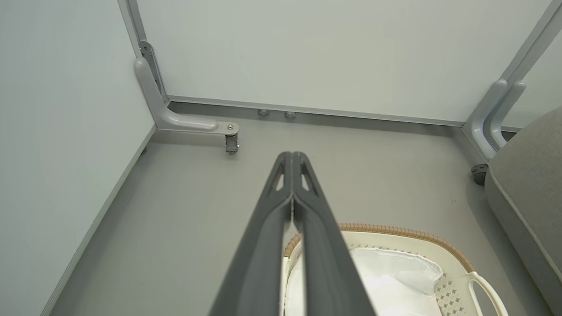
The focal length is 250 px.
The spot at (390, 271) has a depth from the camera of 441 millimeters.
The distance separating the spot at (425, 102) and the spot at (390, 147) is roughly 166 millimeters.
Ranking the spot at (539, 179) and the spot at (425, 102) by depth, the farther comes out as the spot at (425, 102).
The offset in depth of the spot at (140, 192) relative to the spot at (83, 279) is 134 millimeters.
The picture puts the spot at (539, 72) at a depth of 618 millimeters.
